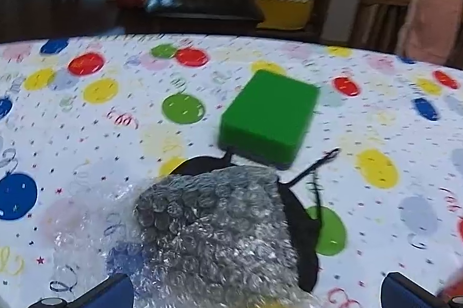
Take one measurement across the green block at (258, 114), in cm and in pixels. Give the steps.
Real size ≈ 7.1 cm
Endpoints: (229, 105), (306, 130)
Size in the image = sqrt((306 - 229)^2 + (130 - 105)^2) = 81 px
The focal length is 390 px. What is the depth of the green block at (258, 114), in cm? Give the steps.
Depth = focal length * real size / size in the image = 390 * 7.1 / 81 = 34.2 cm
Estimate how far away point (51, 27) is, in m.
2.010
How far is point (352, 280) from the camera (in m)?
0.266
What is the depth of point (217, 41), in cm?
47.8
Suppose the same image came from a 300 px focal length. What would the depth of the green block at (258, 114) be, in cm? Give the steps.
Depth = focal length * real size / size in the image = 300 * 7.1 / 81 = 26.3 cm
